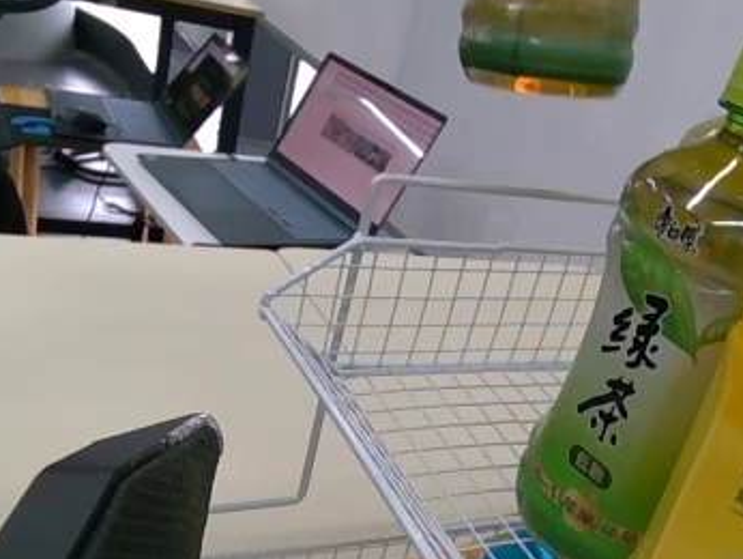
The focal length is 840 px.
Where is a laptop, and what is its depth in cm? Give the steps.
Pixel: (357, 127)
Edges: (201, 222), (419, 102)
Size in pixels = sqrt((419 - 201)^2 + (222 - 102)^2) = 249 px
True size ≈ 35.9 cm
Distance = focal length * true size / size in pixels = 840 * 35.9 / 249 = 121.1 cm
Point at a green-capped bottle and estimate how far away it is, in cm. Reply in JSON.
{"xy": [709, 203], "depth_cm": 20.8}
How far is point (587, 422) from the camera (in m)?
0.239
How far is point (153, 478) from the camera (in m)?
0.079
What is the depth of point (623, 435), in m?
0.231
